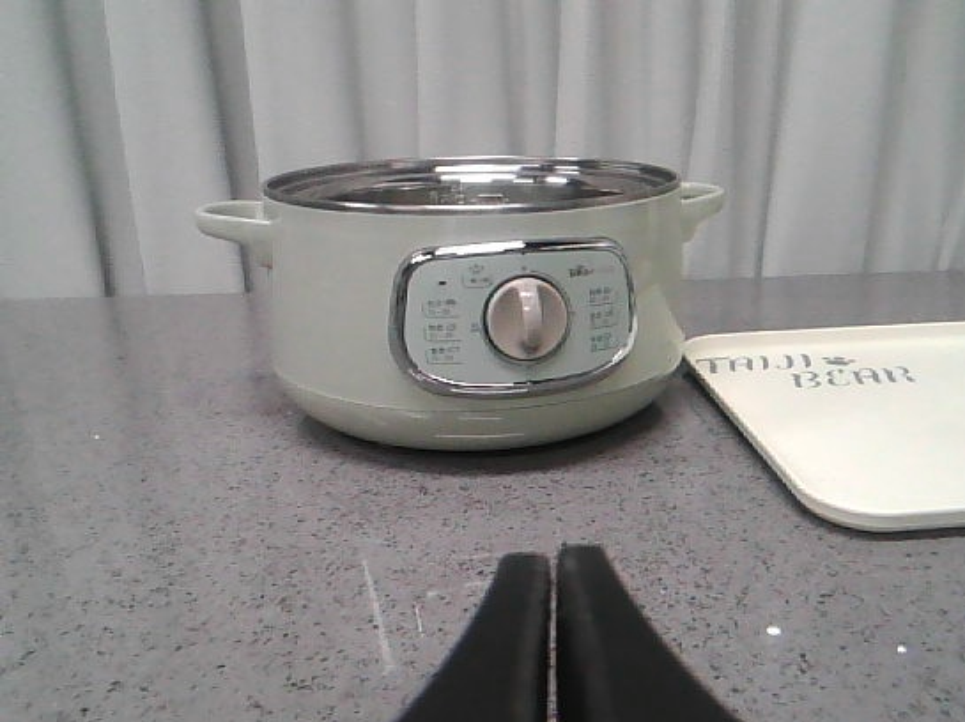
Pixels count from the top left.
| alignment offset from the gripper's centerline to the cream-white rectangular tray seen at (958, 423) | 234 millimeters to the right, then 128 millimeters down. |
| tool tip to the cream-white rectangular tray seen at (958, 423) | 434 millimeters. |
